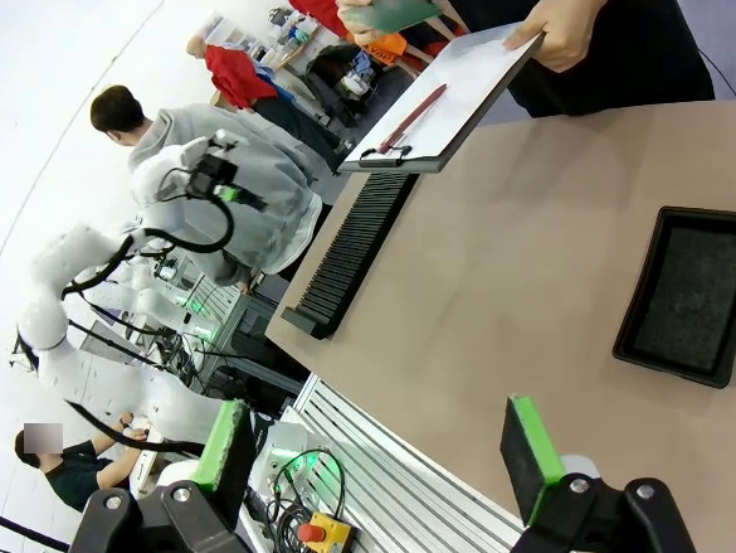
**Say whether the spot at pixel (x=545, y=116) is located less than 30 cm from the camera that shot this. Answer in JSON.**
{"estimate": false}

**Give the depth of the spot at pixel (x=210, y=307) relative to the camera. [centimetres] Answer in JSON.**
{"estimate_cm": 215.8}

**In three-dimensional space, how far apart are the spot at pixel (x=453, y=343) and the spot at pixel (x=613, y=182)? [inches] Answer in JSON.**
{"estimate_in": 13.2}

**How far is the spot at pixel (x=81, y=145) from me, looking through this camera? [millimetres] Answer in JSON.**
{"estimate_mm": 4020}

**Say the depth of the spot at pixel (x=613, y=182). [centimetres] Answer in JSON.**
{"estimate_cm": 56.5}

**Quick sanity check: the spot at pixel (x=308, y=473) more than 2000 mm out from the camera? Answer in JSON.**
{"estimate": false}

